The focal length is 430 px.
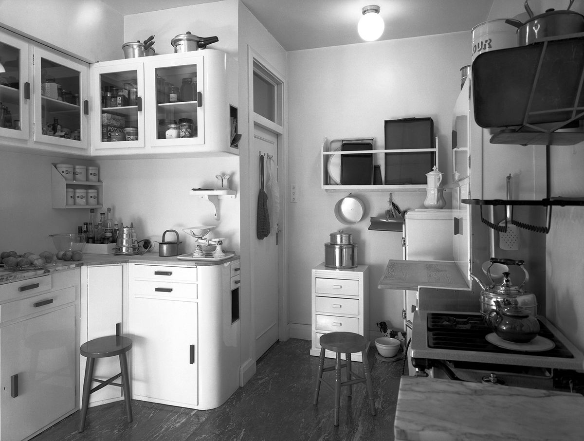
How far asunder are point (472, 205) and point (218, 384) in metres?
1.89

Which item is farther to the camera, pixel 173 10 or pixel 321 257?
pixel 321 257

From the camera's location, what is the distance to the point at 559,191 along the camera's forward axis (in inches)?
64.9

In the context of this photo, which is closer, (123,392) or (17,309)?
(17,309)

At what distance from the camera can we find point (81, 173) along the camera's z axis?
3.25 m

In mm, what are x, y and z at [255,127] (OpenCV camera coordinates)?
(-299, -765, 3523)

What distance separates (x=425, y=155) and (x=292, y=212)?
1.33 meters

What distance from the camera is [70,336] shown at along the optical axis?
2654mm

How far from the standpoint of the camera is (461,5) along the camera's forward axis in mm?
3152

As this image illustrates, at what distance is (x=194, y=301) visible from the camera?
2717 millimetres

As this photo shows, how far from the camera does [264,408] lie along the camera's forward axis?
2.74 m

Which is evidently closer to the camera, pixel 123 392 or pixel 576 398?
pixel 576 398

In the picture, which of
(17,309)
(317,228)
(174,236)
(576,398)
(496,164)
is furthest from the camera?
(317,228)

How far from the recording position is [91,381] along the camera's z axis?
2.58 meters

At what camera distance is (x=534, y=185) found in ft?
6.17

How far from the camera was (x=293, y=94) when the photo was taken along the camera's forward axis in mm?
4098

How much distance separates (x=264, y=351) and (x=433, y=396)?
110 inches

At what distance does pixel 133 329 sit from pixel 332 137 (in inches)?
93.7

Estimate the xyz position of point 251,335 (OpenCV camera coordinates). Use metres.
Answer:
(-0.31, 0.88, 3.29)

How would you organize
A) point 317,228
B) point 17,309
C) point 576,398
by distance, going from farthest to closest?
point 317,228 > point 17,309 > point 576,398

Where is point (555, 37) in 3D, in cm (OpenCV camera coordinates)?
(69, -48, 112)

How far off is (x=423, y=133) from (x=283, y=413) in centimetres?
250

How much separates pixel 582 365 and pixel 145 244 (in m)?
2.81
